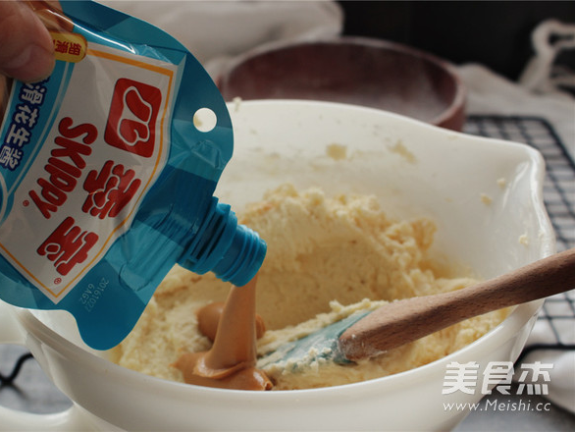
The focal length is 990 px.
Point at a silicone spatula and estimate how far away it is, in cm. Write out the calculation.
Pixel: (422, 316)
Edge pixels: (260, 366), (572, 269)
Apparent size = √((572 - 260)² + (366 - 269)²) = 327 px
True size ≈ 12.7 cm
Depth = focal length · true size / apparent size = 990 · 12.7 / 327 = 38.4 cm
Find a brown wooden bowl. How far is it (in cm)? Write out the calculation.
Pixel: (352, 79)
Edge pixels: (229, 67), (464, 88)
Apparent size = √((464 - 229)² + (88 - 67)²) = 236 px
True size ≈ 16.7 cm
Depth = focal length · true size / apparent size = 990 · 16.7 / 236 = 70.1 cm
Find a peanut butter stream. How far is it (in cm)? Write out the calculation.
Pixel: (229, 345)
Edge pixels: (217, 387), (255, 277)
Apparent size = √((255 - 217)² + (387 - 277)²) = 116 px
True size ≈ 4.9 cm
Depth = focal length · true size / apparent size = 990 · 4.9 / 116 = 41.8 cm
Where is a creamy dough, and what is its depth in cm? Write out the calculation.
Pixel: (309, 288)
Edge pixels: (112, 352), (471, 279)
Apparent size = √((471 - 112)² + (352 - 279)²) = 366 px
True size ≈ 18.0 cm
Depth = focal length · true size / apparent size = 990 · 18.0 / 366 = 48.7 cm
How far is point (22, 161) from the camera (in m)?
0.344
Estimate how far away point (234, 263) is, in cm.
39.4
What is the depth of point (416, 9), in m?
0.774
